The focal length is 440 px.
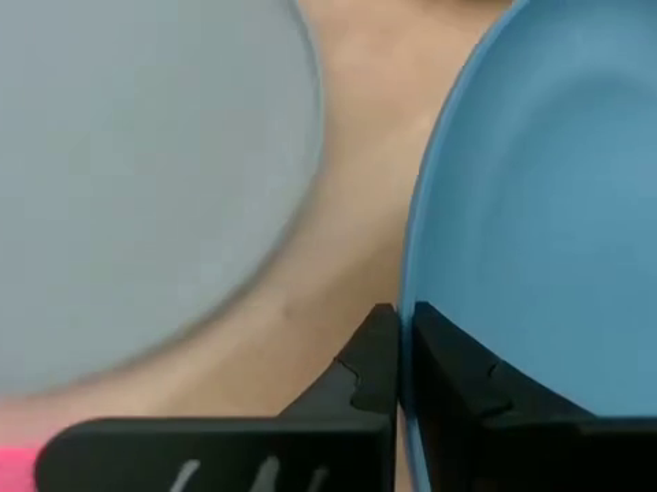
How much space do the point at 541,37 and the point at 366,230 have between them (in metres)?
0.12

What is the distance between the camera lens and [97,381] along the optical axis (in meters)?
0.19

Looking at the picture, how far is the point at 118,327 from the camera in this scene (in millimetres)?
184

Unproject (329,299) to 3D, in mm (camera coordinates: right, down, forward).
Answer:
(1, 26, 216)

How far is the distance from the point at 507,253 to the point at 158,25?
206 millimetres

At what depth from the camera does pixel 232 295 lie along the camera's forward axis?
0.20 metres

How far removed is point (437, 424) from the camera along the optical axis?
7.1 centimetres

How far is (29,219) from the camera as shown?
195mm

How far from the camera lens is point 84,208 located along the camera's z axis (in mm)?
200

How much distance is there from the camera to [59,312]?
18.3cm

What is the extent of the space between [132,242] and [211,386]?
72 millimetres

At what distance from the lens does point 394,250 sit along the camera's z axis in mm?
230

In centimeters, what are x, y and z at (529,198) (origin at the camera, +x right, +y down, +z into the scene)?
(6.2, -1.5, 13.4)

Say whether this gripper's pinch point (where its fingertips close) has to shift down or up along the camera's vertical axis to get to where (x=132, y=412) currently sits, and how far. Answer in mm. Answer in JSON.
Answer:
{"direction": "down", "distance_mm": 48}

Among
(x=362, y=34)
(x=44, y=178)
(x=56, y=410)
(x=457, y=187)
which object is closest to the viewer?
(x=457, y=187)

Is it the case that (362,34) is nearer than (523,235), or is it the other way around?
(523,235)

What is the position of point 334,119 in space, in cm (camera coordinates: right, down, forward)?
(0.4, -7.0, 24.6)

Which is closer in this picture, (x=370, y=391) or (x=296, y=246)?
(x=370, y=391)

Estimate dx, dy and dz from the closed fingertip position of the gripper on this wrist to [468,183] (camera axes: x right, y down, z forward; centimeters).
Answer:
(2.3, -3.8, 1.6)

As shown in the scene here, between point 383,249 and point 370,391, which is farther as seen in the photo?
point 383,249

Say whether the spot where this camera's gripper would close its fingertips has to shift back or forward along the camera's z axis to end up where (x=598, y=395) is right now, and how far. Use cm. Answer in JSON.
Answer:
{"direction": "forward", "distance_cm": 2.5}

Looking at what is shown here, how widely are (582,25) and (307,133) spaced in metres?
0.13

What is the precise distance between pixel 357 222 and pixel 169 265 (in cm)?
9.3

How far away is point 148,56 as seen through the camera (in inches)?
8.87

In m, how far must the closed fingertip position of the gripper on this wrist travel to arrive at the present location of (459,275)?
0.03

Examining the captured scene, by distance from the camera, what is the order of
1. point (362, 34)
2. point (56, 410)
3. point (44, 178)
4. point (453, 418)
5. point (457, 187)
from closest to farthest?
point (453, 418), point (457, 187), point (56, 410), point (44, 178), point (362, 34)

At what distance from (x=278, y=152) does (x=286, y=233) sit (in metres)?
0.04
